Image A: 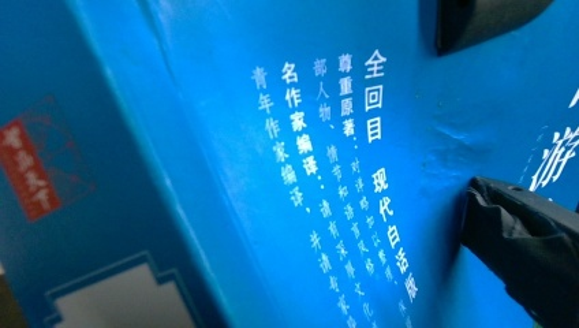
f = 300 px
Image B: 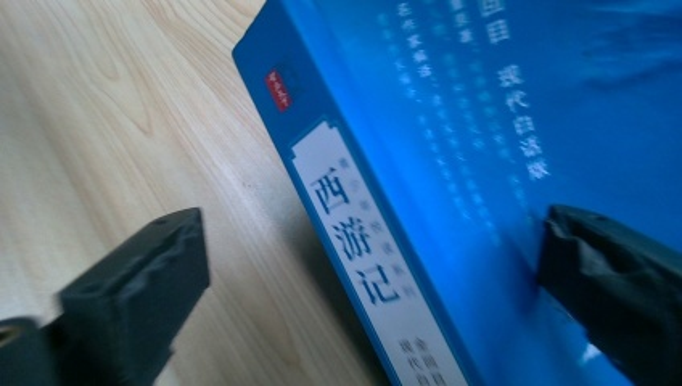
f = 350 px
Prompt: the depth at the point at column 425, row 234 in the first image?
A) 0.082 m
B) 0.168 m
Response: A)

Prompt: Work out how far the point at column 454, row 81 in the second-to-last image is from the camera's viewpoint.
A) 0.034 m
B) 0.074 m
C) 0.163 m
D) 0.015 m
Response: B)

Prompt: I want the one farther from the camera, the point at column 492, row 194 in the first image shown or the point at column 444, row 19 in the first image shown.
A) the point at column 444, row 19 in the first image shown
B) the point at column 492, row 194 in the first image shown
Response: B)

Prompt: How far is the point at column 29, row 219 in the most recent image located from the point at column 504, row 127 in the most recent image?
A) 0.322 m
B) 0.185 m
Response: B)

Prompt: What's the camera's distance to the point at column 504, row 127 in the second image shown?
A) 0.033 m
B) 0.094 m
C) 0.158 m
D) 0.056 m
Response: B)

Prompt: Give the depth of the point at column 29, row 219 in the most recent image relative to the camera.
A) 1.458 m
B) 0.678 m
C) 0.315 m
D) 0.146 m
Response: D)

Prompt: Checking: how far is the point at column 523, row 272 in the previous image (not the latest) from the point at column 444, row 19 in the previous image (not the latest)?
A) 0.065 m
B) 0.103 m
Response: A)

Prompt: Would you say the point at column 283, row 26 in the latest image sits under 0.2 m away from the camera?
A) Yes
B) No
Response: A)

